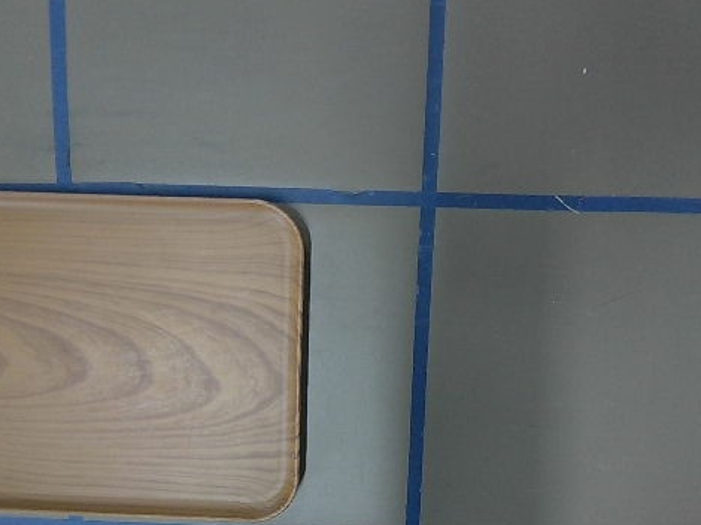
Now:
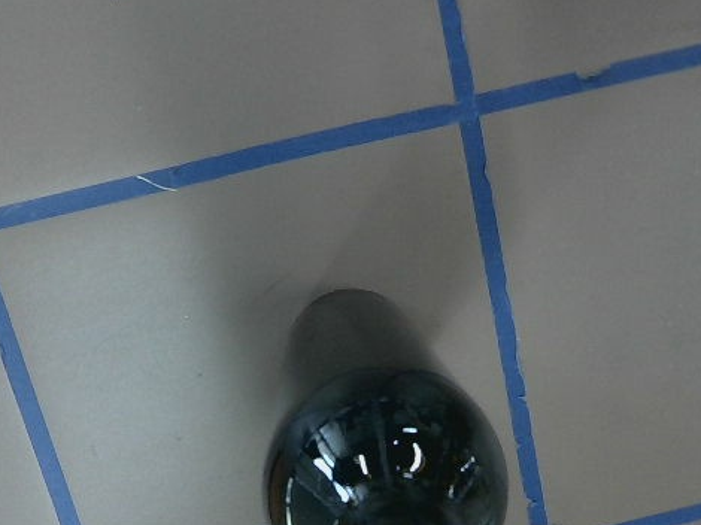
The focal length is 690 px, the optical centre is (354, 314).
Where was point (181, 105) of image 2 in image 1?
[602, 156]
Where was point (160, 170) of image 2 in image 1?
[572, 196]
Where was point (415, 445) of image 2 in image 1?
out of view
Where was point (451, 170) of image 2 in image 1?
out of view
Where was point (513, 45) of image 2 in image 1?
out of view
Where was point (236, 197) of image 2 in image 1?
[617, 228]
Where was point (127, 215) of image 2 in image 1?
[539, 221]
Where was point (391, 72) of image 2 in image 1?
out of view
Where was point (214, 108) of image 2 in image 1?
[624, 164]
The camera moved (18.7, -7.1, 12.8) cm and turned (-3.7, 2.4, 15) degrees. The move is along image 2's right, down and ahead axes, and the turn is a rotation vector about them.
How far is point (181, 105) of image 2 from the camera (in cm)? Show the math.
Match in image 1: (602, 156)
Lens distortion: small
Corrected for the turn = (602, 156) rotated by (3.7, -2.4, -15) degrees = (520, 55)
Parallax in x = 520 - 181 = 339 px
Pixels from centre = 520 - 354 = 166 px
Depth = (focal length * move right - pixels from centre * move ahead) / parallax = (690 * 18.7 - 166 * 12.8) / 339 = (12903 - 2124.8) / 339 = 10778.2 / 339 = 31.8 cm
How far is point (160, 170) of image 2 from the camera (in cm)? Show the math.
Match in image 1: (572, 196)
Lens distortion: small
Corrected for the turn = (572, 196) rotated by (3.7, -2.4, -15) degrees = (500, 102)
Parallax in x = 500 - 160 = 340 px
Pixels from centre = 500 - 354 = 146 px
Depth = (focal length * move right - pixels from centre * move ahead) / parallax = (690 * 18.7 - 146 * 12.8) / 340 = (12903 - 1868.8) / 340 = 11034.2 / 340 = 32.5 cm
